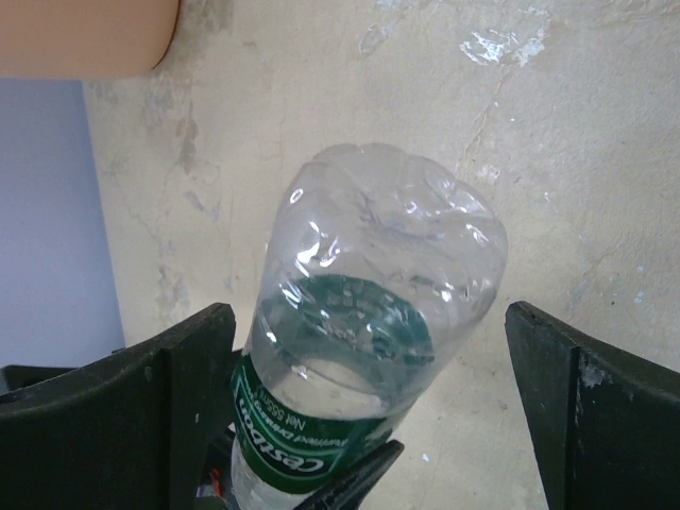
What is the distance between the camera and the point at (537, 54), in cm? That's 21.0 centimeters.
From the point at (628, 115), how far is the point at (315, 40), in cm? Roughly 20.8 centimeters.
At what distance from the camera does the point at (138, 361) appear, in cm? About 9.7 centimeters from the camera.
